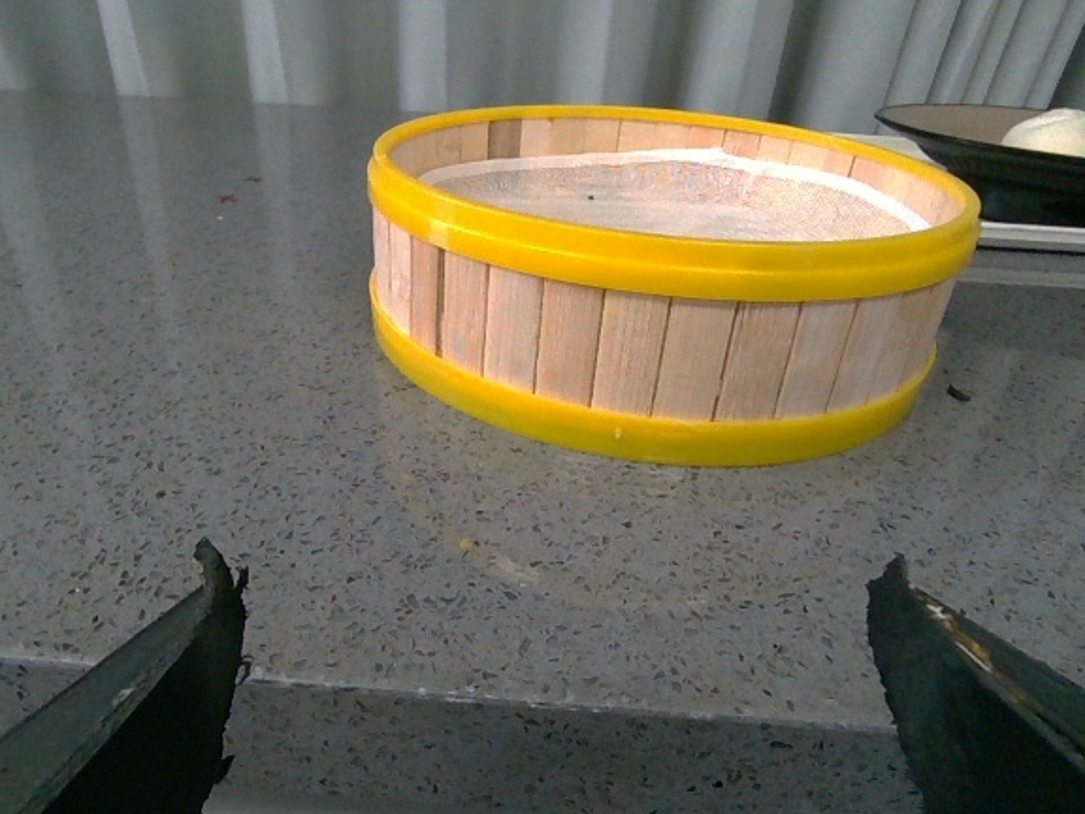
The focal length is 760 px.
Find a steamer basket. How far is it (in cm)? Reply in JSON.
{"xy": [647, 347], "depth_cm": 20.9}
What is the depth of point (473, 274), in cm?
22.1
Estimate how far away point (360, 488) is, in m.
0.211
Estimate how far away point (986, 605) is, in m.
0.182
